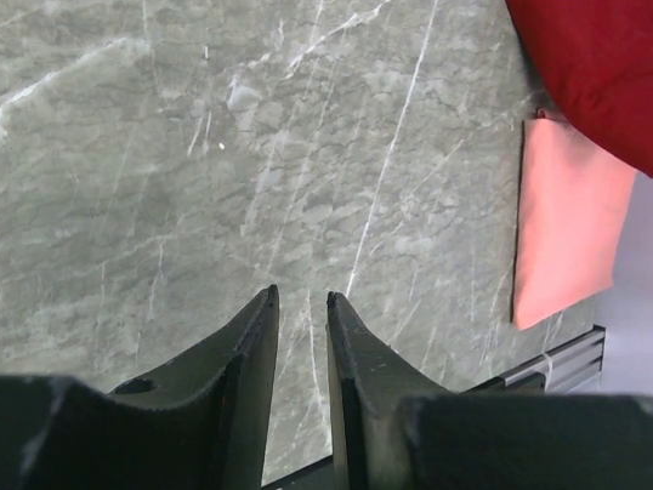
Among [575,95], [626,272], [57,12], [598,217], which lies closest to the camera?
[57,12]

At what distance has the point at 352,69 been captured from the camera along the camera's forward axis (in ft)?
1.16

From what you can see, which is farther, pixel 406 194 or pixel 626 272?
pixel 626 272

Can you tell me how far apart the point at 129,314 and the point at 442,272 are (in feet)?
0.95

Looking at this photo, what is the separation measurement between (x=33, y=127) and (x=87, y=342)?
0.391 ft

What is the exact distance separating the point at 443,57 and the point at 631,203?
433 millimetres

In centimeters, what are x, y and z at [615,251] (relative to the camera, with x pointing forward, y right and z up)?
(69.5, 42.4, -1.0)

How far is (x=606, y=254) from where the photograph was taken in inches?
24.32

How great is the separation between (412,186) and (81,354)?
0.28 meters

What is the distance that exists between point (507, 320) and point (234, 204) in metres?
0.38

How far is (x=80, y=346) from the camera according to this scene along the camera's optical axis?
264 mm

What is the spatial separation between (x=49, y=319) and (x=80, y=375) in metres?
0.04

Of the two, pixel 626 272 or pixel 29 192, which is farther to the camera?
pixel 626 272

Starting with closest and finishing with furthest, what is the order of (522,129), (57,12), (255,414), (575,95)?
(255,414)
(57,12)
(575,95)
(522,129)

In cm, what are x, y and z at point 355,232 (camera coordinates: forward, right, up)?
(38.0, 2.3, 1.0)

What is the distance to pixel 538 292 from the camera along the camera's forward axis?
540 millimetres

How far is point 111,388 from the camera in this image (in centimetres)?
27.8

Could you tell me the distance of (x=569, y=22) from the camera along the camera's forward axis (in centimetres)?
44.2

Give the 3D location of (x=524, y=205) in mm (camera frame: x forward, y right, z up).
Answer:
(513, 214, 43)

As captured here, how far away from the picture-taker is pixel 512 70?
0.48m

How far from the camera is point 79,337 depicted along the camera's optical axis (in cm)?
26.3

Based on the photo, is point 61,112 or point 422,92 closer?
point 61,112

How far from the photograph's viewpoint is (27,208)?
238 millimetres
